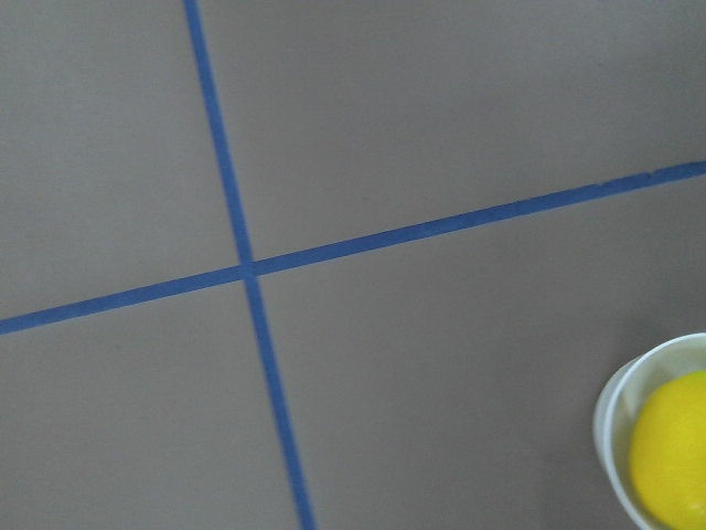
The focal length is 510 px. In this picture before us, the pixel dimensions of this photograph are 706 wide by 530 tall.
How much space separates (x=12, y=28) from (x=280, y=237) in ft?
0.837

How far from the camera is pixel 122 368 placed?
0.334 m

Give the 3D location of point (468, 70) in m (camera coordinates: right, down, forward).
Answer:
(0.076, -0.130, 0.338)

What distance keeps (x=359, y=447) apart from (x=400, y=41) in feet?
0.871

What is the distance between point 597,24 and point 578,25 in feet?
0.039

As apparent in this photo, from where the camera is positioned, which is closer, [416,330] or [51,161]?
[416,330]

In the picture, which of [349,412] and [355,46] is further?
[355,46]

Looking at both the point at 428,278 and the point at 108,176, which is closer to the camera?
the point at 428,278

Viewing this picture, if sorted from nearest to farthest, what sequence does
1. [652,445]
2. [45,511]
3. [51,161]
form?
[652,445] → [45,511] → [51,161]

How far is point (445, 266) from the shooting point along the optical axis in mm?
325

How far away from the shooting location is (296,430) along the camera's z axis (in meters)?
0.321

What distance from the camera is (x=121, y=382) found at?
1.094 feet

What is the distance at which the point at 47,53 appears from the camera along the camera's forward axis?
36.5cm

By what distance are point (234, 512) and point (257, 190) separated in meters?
0.205

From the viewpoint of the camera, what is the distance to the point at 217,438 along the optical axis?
12.78 inches

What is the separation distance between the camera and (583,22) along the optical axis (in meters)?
0.336

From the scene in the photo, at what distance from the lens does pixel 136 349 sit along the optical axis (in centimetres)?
33.5

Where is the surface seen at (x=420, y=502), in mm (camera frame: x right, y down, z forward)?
(41, 142, 310)

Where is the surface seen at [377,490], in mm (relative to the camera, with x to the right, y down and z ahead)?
(15, 136, 313)

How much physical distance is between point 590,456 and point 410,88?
25.5 centimetres

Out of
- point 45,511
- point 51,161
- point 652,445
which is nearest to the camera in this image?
point 652,445

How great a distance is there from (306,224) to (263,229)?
0.029 metres

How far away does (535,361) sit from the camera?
314mm
